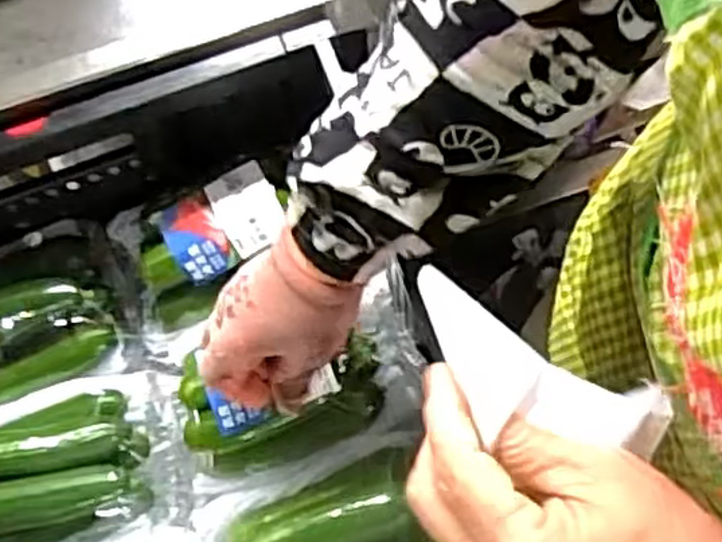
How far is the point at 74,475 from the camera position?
1.790ft

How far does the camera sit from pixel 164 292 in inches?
23.78

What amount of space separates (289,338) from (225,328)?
0.040 metres

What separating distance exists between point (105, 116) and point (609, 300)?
33.9 centimetres

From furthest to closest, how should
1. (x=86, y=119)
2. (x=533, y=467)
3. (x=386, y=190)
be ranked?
(x=86, y=119) → (x=386, y=190) → (x=533, y=467)

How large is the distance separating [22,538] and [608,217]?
0.423 meters

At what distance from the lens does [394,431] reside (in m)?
0.580

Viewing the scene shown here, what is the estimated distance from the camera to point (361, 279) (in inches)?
17.91

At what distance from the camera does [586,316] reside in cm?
57.0

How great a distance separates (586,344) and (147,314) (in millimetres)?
308

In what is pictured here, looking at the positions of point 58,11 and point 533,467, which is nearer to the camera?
point 533,467

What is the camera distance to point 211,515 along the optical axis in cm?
57.0

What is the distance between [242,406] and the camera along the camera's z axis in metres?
0.541

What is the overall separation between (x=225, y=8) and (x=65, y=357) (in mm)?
262

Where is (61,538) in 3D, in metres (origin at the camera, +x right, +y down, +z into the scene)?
(-0.193, 0.172, 0.557)

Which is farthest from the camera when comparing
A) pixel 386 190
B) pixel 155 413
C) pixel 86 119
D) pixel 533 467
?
pixel 155 413

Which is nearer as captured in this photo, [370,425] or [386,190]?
[386,190]

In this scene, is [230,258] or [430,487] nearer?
[430,487]

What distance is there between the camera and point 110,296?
1.993 feet

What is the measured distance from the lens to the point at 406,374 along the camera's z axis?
23.92 inches

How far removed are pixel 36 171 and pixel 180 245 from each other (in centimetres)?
10.5

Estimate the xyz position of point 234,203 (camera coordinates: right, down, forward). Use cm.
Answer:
(-8.5, -4.5, 58.0)

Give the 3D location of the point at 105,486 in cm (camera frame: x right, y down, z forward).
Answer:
(-16.0, 13.4, 54.2)
